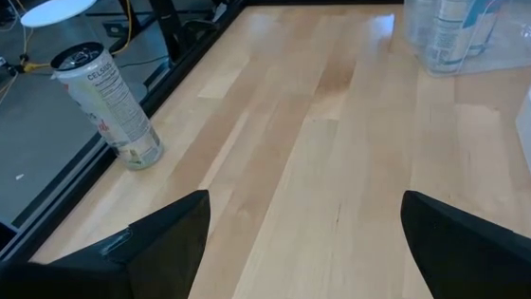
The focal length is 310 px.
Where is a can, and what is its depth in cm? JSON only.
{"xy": [87, 72], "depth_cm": 30.1}
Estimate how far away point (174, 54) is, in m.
2.315
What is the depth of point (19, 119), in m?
2.217
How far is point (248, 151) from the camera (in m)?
0.400
